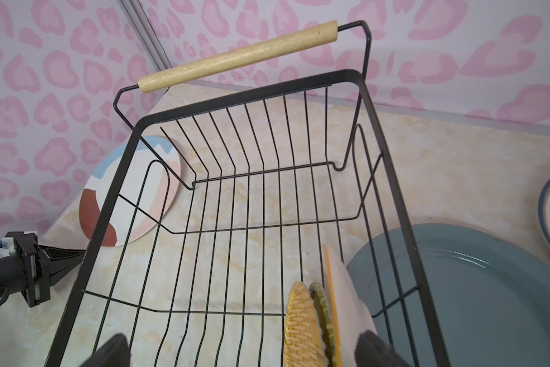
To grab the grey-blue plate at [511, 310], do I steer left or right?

right

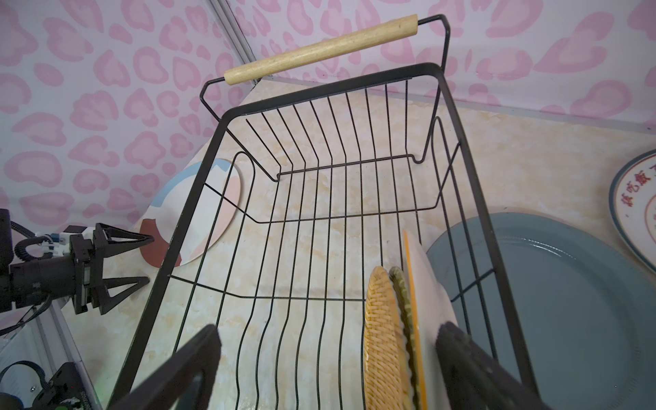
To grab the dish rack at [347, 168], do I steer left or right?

right

